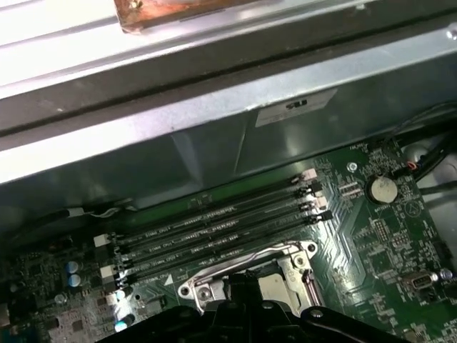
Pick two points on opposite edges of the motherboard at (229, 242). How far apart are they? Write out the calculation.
Actual span ≈ 28.6 cm
Edge pixels: (46, 242), (444, 242)
Span in the image = 444 − 46 = 398 px
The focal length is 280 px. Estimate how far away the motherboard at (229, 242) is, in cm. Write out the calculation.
Distance = focal length × actual span ÷ span in the image = 280 × 28.6 ÷ 398 = 20.1 cm
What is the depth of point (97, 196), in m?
0.15
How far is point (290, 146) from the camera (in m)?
0.16
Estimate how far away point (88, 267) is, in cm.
19.6
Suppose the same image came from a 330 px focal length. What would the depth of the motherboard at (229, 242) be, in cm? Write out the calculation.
Distance = focal length × actual span ÷ span in the image = 330 × 28.6 ÷ 398 = 23.7 cm
